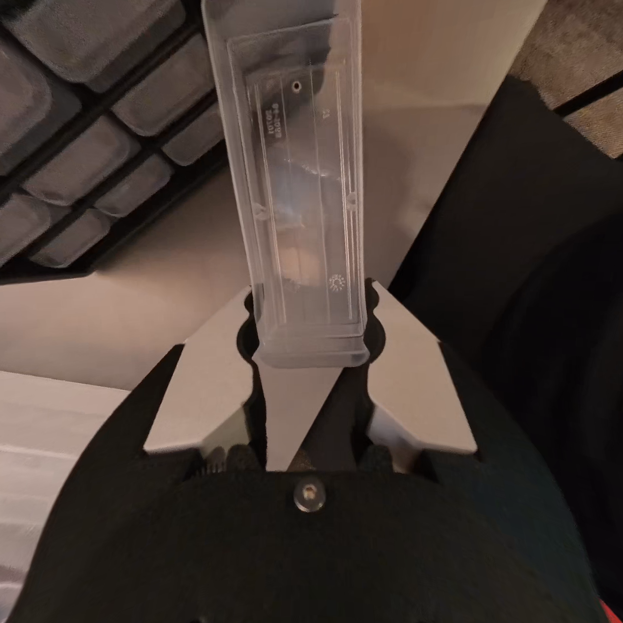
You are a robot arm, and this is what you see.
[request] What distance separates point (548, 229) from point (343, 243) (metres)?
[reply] about 0.254 m
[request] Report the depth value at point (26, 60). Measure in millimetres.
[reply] about 89 mm
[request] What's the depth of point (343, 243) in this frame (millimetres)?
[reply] about 145 mm
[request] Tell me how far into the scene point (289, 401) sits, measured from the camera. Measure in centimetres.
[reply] about 28.1 cm
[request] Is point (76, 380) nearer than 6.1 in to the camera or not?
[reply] no
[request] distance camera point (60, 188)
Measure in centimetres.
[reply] about 13.8 cm
